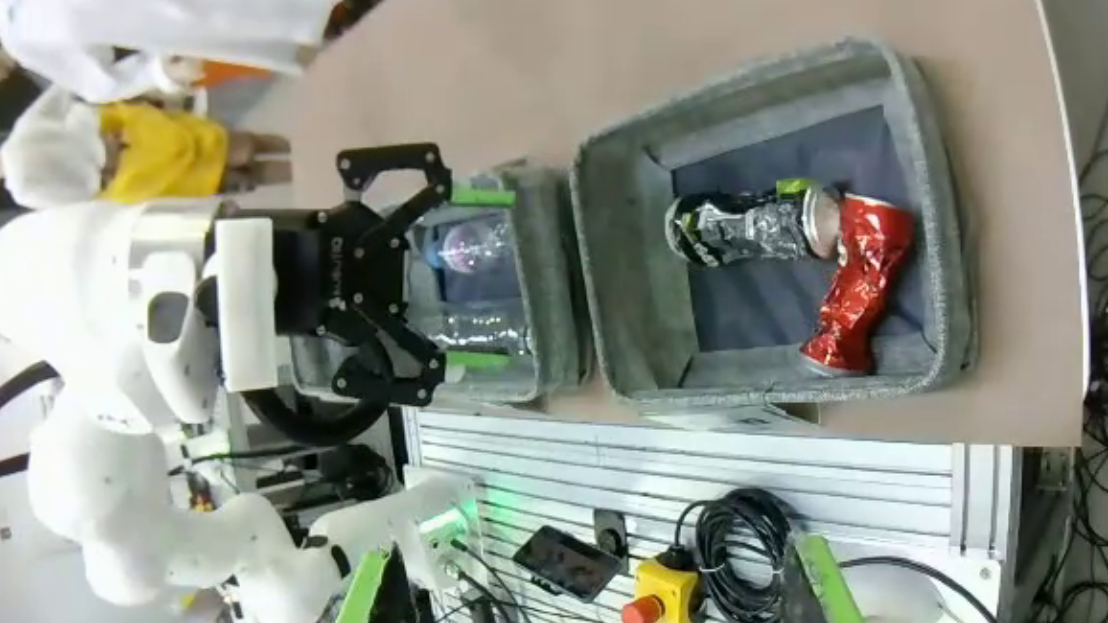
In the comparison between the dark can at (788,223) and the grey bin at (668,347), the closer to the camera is the dark can.
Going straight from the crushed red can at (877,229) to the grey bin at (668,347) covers 23.1 cm.
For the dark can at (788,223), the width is 4.7 cm.
